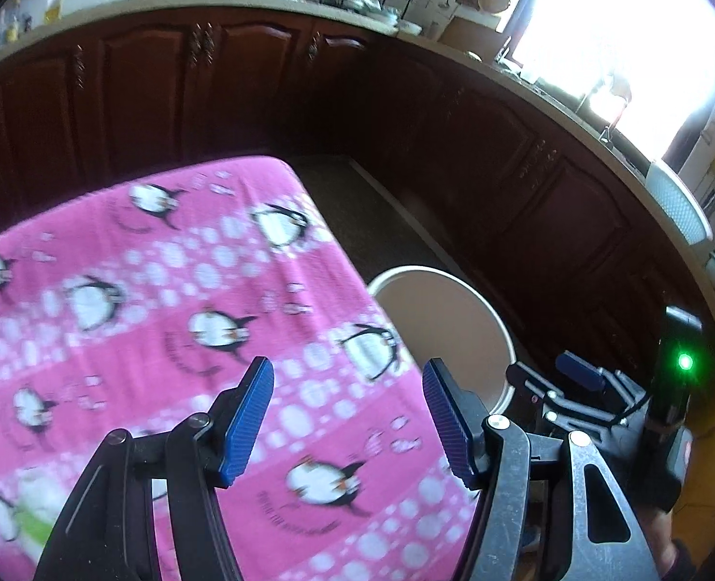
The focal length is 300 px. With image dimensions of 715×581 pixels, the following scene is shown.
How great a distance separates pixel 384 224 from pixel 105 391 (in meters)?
1.238

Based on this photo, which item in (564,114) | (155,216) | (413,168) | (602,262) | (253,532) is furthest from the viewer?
(413,168)

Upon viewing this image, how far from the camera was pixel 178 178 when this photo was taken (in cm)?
23.9

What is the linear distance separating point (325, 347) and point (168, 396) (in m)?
0.132

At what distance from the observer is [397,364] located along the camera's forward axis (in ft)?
0.823

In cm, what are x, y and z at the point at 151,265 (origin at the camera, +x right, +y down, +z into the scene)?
(-17.7, -2.2, 21.2)

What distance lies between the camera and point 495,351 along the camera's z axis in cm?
45.9

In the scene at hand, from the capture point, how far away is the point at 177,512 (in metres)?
0.040

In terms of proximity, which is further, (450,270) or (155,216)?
(450,270)

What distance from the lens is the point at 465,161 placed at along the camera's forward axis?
0.994m

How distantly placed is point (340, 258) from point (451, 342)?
34.5 centimetres

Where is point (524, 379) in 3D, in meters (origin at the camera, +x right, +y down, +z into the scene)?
(0.129, 0.067, 0.195)

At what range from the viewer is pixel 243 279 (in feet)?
0.803

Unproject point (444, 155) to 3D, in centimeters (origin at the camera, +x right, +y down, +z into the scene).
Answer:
(34.7, -53.1, 105.7)

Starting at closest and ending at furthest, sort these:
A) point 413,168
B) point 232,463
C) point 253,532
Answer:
point 232,463 < point 253,532 < point 413,168

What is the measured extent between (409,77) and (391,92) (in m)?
0.123

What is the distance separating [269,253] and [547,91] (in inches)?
64.59

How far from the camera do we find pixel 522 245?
0.924m

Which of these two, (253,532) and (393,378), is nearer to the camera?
(253,532)

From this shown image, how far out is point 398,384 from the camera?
0.239 m

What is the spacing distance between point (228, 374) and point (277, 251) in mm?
120

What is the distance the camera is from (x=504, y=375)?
1.370ft

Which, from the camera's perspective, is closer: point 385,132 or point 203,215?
point 203,215
